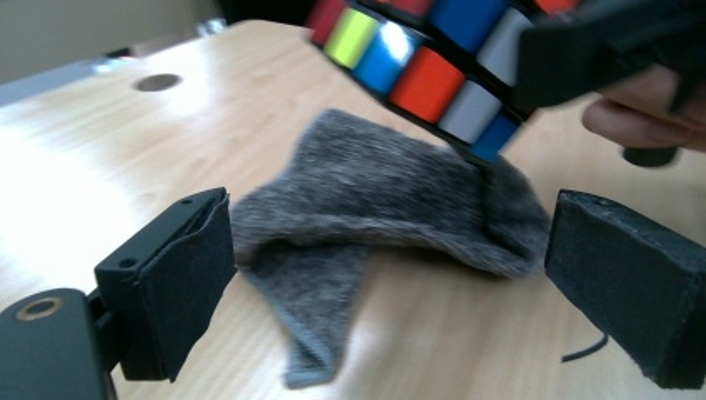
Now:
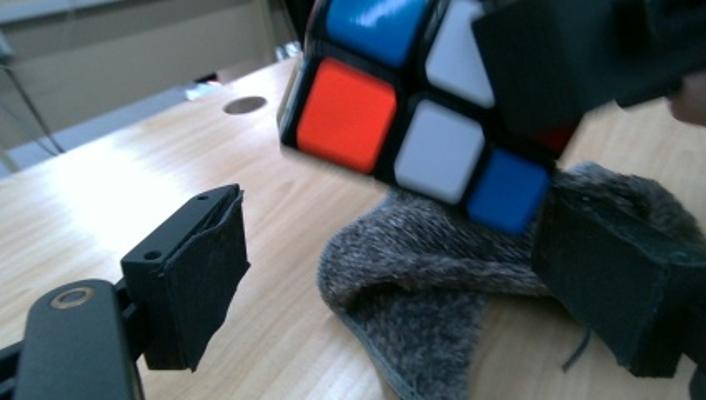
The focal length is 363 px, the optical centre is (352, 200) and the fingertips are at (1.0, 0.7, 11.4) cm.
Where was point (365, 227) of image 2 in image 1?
[265, 193]
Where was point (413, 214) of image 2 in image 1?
[307, 181]
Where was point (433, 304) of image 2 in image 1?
[321, 256]
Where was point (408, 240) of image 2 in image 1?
[301, 203]
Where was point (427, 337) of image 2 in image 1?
[315, 283]
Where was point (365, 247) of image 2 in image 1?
[263, 210]
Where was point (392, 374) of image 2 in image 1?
[286, 316]
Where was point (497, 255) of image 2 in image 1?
[374, 213]
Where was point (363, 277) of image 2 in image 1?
[260, 235]
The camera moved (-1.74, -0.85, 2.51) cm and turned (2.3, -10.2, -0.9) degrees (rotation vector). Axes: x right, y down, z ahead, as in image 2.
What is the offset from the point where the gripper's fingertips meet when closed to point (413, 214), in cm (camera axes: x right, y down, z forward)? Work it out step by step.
In image 1: (307, 181)
Lens distortion: small
With the camera's turn undone = (307, 181) rotated by (-2.3, 10.2, 0.9) degrees = (372, 196)
Parallax in x = 372 − 413 = -41 px
Pixels from centre = 372 − 352 = 20 px
Depth = (focal length × move right − pixels from centre × move ahead) / parallax = (363 × (-1.74) − 20 × 2.51) / (-41) = (-631.62 − 50.2) / (-41) = -681.82 / (-41) = 16.6 cm
Right of the camera = (x − centre x) × depth / focal length = (413 − 352) × 16.6 / 363 = 2.8 cm
Down from the camera = (y − centre y) × depth / focal length = (214 − 200) × 16.6 / 363 = 0.6 cm
From the fingertips = (right, down, depth) − fingertips = (2.8, 0.6, 16.6) − (1.0, 0.7, 11.4) = (1.8, -0.1, 5.2) cm
Between the fingers? no
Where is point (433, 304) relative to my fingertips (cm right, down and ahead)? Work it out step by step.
In image 1: (321, 256)
Lens distortion: small
With the camera's turn undone = (321, 256) rotated by (-2.3, 10.2, 0.9) degrees = (385, 271)
Parallax in x = 385 − 433 = -48 px
Pixels from centre = 385 − 352 = 33 px
Depth = (focal length × move right − pixels from centre × move ahead) / parallax = (363 × (-1.74) − 33 × 2.51) / (-48) = (-631.62 − 82.83) / (-48) = -714.45 / (-48) = 14.9 cm
Right of the camera = (x − centre x) × depth / focal length = (433 − 352) × 14.9 / 363 = 3.3 cm
Down from the camera = (y − centre y) × depth / focal length = (304 − 200) × 14.9 / 363 = 4.3 cm
From the fingertips = (right, down, depth) − fingertips = (3.3, 4.3, 14.9) − (1.0, 0.7, 11.4) = (2.3, 3.6, 3.5) cm
Between the fingers? no
